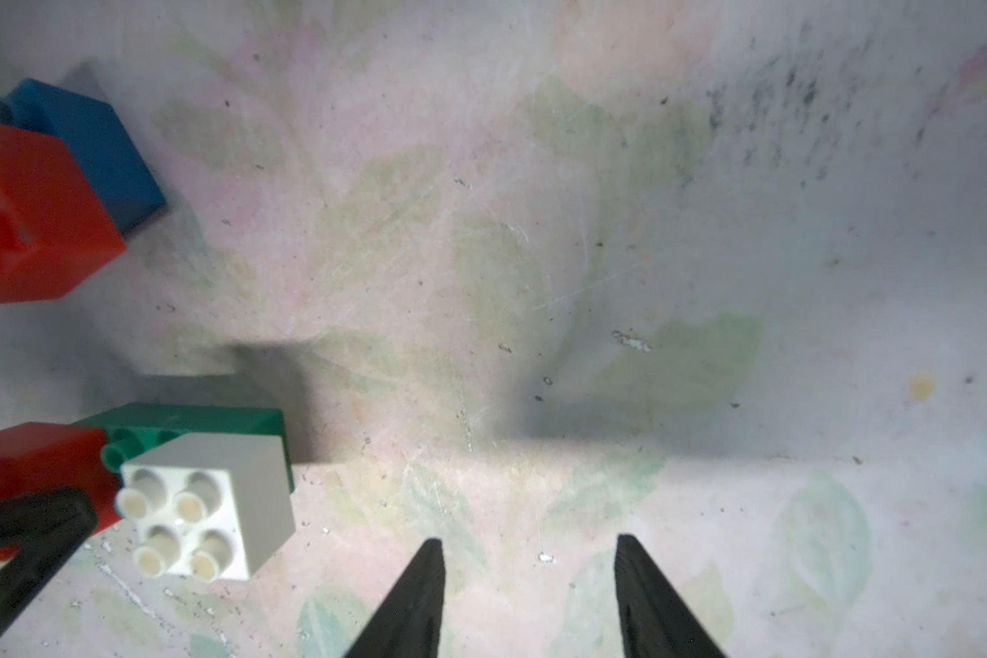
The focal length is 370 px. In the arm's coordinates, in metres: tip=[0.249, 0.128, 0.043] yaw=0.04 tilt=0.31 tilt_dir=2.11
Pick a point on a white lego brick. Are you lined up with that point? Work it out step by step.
White lego brick: pixel (203, 497)
Spot straight below the gripper: (534, 478)
Gap right in the picture ≈ -0.081 m
Gap up in the picture ≈ 0.012 m (measured in the arm's xy plane; from this camera angle, the point appears below the landing spot)
Picture right, in the arm's axes = (cos(yaw), sin(yaw)) = (cos(0.04), sin(0.04)) = (0.999, 0.040)
Picture up, in the arm's axes = (-sin(yaw), cos(yaw)) = (-0.040, 0.999)
Move = gap right × picture right + gap up × picture up = -0.081 × (0.999, 0.040) + 0.012 × (-0.040, 0.999) = (-0.081, 0.009) m
Goal = tip + move = (0.249, 0.128) + (-0.081, 0.009) = (0.168, 0.137) m
Distance to move = √((-0.081)² + 0.009²) = 0.081 m
Lined up (within 0.02 m)? 0.081 ≥ 0.02, so no
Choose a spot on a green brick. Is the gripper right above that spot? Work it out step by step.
Green brick: pixel (137, 426)
Spot straight below the gripper: (534, 478)
Gap right in the picture ≈ -0.123 m
Gap up in the picture ≈ 0.019 m
Picture right, in the arm's axes = (cos(yaw), sin(yaw)) = (cos(0.04), sin(0.04)) = (0.999, 0.040)
Picture up, in the arm's axes = (-sin(yaw), cos(yaw)) = (-0.040, 0.999)
Move = gap right × picture right + gap up × picture up = -0.123 × (0.999, 0.040) + 0.019 × (-0.040, 0.999) = (-0.124, 0.014) m
Goal = tip + move = (0.249, 0.128) + (-0.124, 0.014) = (0.125, 0.142) m
Distance to move = √((-0.124)² + 0.014²) = 0.125 m
Lined up (within 0.02 m)? 0.125 ≥ 0.02, so no
